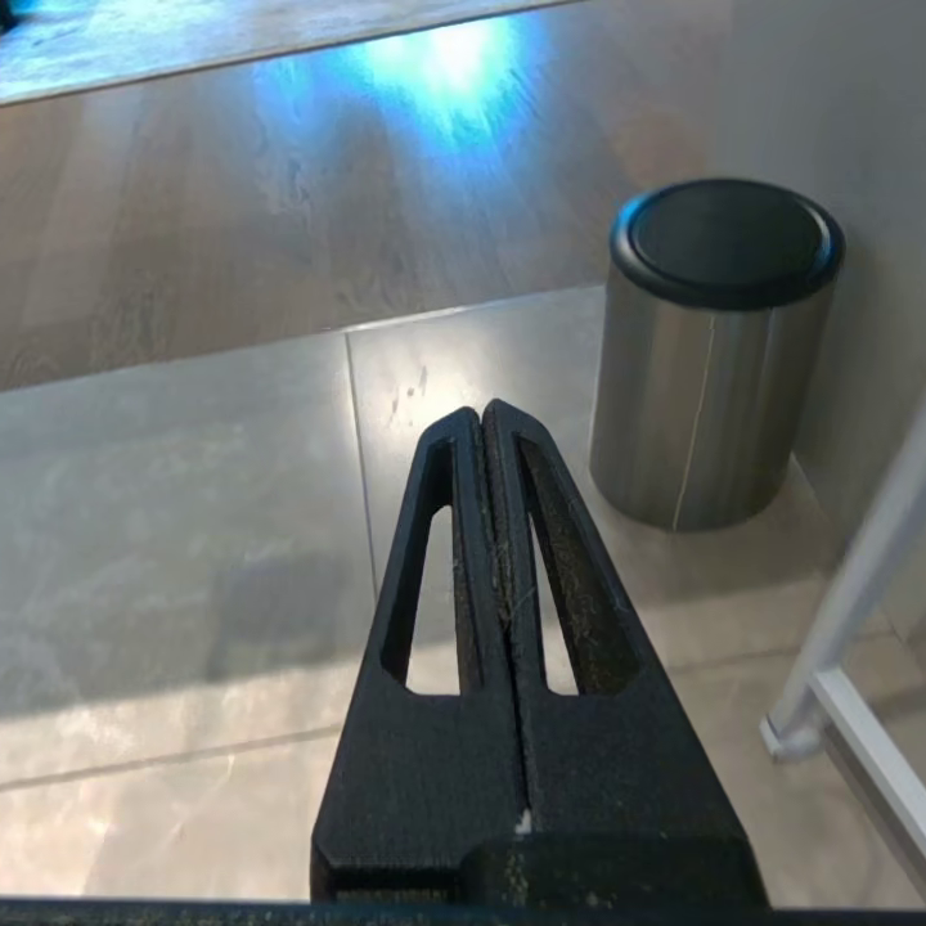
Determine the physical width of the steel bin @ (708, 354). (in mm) 197 millimetres
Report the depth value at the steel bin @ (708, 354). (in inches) 28.9 inches
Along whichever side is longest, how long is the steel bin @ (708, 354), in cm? 36.1 centimetres
